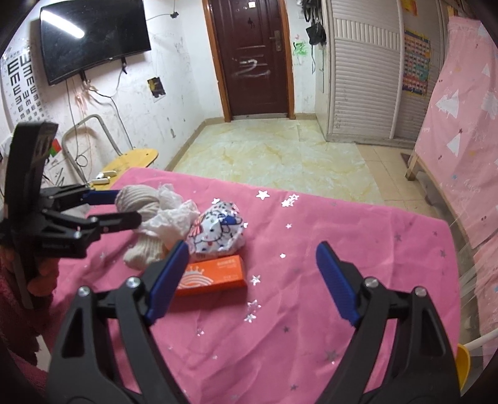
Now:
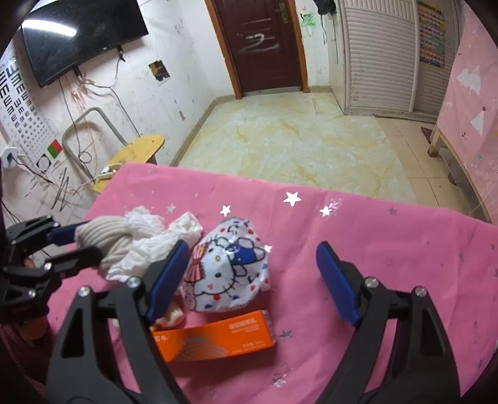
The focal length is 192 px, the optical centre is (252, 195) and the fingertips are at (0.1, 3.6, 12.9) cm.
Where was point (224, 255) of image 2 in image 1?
[216, 219]
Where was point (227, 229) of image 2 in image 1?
[218, 206]
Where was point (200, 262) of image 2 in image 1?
[200, 225]
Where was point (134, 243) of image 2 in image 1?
[160, 210]
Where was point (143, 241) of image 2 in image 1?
[167, 210]
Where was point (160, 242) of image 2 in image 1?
[179, 213]
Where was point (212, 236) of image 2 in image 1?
[208, 211]
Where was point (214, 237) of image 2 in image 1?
[210, 211]
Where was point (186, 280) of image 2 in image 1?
[190, 235]
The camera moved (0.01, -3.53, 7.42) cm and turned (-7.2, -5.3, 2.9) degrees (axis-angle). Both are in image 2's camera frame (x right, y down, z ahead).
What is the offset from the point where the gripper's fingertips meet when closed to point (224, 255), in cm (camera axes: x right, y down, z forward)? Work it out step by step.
Match in image 1: (216, 219)
Lens distortion: small
Corrected for the turn = (216, 219) rotated by (7.2, 5.3, -2.9) degrees = (235, 196)
Shift in y = 196 - 255 = -59 px
Pixels from centre = 196 - 195 = 1 px
Depth = (focal length · move down - pixels from centre · move ahead) / shift = (192 · (-3.53) - 1 · 7.42) / (-59) = (-677.76 - 7.42) / (-59) = -685.18 / (-59) = 11.6 cm
Right of the camera ≈ -1.8 cm
Down from the camera ≈ 3.8 cm
From the fingertips = (right, down, depth) - fingertips = (-1.8, 3.8, 11.6) - (0.1, 3.6, 12.9) = (-1.9, 0.2, -1.3) cm
Between the fingers? yes
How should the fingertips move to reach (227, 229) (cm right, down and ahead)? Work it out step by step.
Match in image 1: (218, 206)
Lens distortion: small
Corrected for the turn = (218, 206) rotated by (7.2, 5.3, -2.9) degrees = (236, 183)
Shift in y = 183 - 229 = -46 px
Pixels from centre = 183 - 195 = -12 px
Depth = (focal length · move down - pixels from centre · move ahead) / shift = (192 · (-3.53) - (-12) · 7.42) / (-46) = (-677.76 - (-89.04)) / (-46) = -588.72 / (-46) = 12.8 cm
Right of the camera = (x - centre x) · depth / focal length = (227 - 252) · 12.8 / 192 = -1.7 cm
Down from the camera = (y - centre y) · depth / focal length = (229 - 195) · 12.8 / 192 = 2.3 cm
From the fingertips = (right, down, depth) - fingertips = (-1.7, 2.3, 12.8) - (0.1, 3.6, 12.9) = (-1.8, -1.3, -0.1) cm
Between the fingers? maybe
